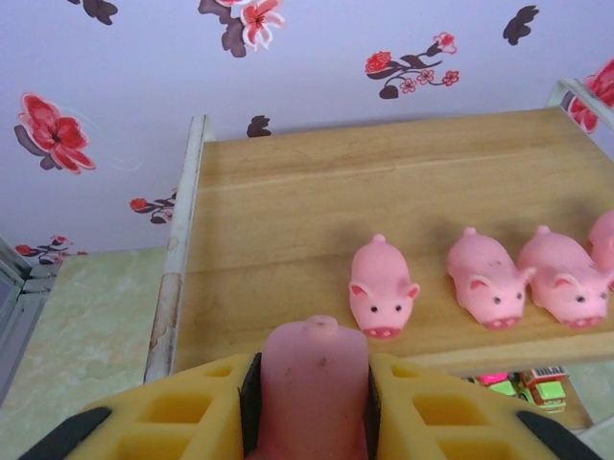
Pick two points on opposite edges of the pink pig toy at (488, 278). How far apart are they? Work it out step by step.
Real span ≈ 3.4 cm
Edge pixels: (467, 309), (507, 253)
Span in pixels = √((507 − 467)² + (309 − 253)²) = 69 px
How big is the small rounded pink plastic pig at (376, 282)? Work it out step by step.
Real span ≈ 4.4 cm
Edge pixels: (359, 250), (401, 329)
Span in pixels = √((401 − 359)² + (329 − 250)²) = 89 px
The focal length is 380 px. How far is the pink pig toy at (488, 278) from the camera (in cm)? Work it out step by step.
Depth = focal length × real span ÷ span in pixels = 380 × 3.4 ÷ 69 = 18.7 cm
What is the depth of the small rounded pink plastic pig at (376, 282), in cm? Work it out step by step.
Depth = focal length × real span ÷ span in pixels = 380 × 4.4 ÷ 89 = 18.8 cm
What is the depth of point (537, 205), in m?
0.24
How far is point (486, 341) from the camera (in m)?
0.18
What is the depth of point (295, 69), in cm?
44.7
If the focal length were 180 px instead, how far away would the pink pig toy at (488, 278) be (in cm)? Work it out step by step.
Depth = focal length × real span ÷ span in pixels = 180 × 3.4 ÷ 69 = 8.9 cm
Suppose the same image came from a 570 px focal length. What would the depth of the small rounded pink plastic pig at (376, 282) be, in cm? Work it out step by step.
Depth = focal length × real span ÷ span in pixels = 570 × 4.4 ÷ 89 = 28.2 cm
